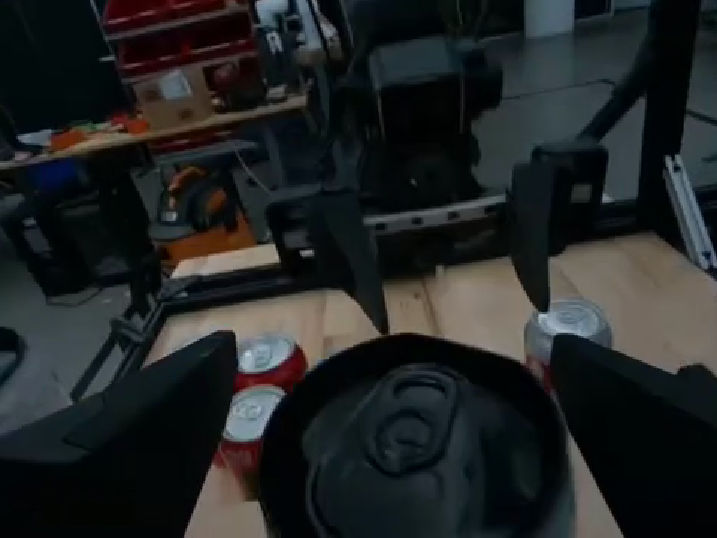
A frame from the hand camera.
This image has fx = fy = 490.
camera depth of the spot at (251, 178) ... 346.9 centimetres.
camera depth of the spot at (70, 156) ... 263.1 centimetres.
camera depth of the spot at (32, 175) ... 286.2 centimetres.
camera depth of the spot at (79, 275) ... 275.3 centimetres.
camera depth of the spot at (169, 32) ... 328.6 centimetres.
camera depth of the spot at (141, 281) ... 222.7 centimetres.
